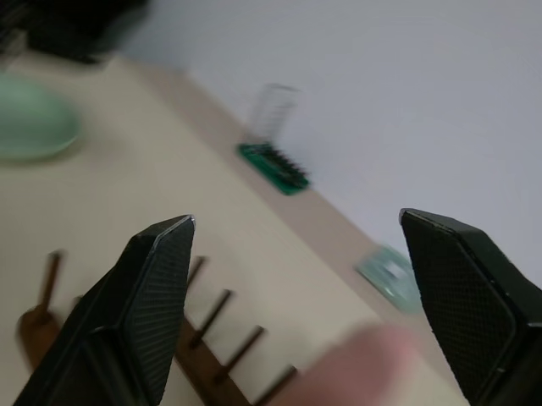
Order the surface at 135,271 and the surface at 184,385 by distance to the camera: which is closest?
the surface at 135,271
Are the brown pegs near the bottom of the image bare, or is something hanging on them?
They appear bare
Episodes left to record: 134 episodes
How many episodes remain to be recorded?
134 episodes
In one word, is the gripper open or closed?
Open
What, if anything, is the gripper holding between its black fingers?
Nothing
